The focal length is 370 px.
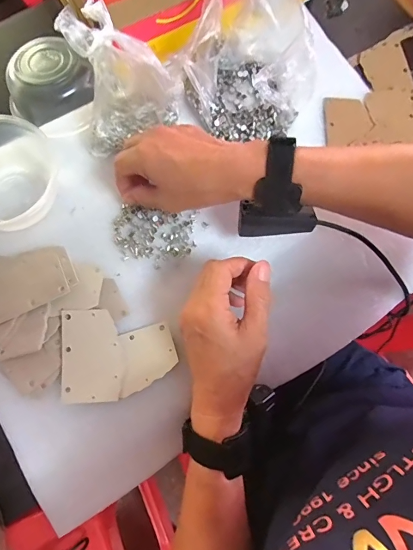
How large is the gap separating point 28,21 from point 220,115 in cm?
29.0

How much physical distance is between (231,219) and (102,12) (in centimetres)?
21.1

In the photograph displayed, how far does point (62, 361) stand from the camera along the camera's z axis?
1.074 ft

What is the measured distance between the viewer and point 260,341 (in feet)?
0.976

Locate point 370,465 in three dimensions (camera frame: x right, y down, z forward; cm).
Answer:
(11.6, 13.5, 25.9)

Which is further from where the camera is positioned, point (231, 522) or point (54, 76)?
point (54, 76)

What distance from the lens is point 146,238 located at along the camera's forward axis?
376 mm

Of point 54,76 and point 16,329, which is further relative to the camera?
point 54,76

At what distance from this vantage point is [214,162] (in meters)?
0.300

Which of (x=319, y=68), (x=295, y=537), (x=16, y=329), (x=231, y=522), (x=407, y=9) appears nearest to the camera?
(x=295, y=537)

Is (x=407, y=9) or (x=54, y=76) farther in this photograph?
(x=407, y=9)

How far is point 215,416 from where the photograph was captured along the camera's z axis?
0.958ft

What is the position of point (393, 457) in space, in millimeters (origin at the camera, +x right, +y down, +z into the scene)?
(127, 125, 252)

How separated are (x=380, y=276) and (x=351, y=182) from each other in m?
0.148

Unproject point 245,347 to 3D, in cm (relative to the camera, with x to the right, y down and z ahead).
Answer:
(3.0, 5.9, 29.3)

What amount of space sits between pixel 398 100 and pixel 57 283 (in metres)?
0.434

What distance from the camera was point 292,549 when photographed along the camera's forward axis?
0.223 m

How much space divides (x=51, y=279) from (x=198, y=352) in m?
0.156

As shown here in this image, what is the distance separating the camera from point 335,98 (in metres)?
0.444

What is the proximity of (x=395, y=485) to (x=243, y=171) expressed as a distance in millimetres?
242

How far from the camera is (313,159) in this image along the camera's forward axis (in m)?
0.293

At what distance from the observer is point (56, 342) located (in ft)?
1.083

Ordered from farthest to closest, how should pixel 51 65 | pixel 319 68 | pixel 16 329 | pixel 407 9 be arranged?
1. pixel 407 9
2. pixel 319 68
3. pixel 51 65
4. pixel 16 329
